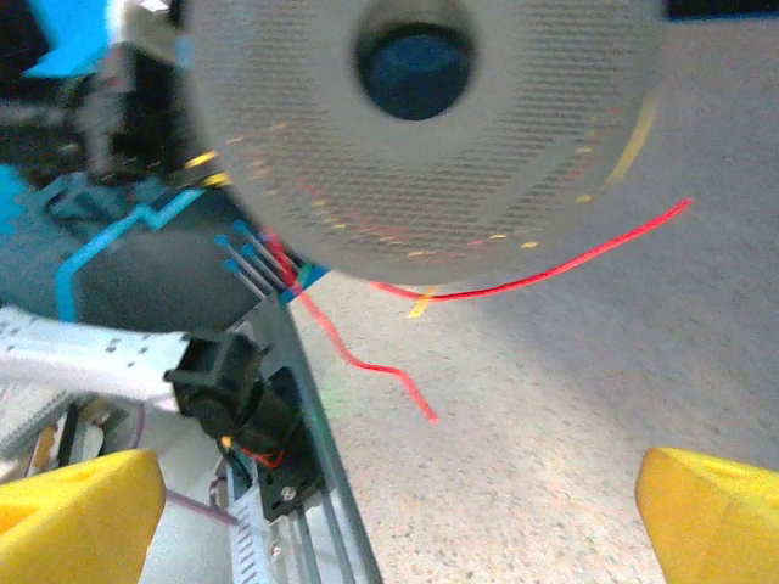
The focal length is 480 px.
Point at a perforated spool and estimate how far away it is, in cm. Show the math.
Location: (385, 197)
Endpoints: (211, 141), (626, 141)
Apparent size = 626 − 211 = 415 px
Physical size ≈ 17.8 cm
Depth = focal length × physical size / apparent size = 480 × 17.8 / 415 = 20.6 cm
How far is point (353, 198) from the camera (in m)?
0.21
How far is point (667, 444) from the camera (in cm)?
32.1
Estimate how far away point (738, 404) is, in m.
0.31
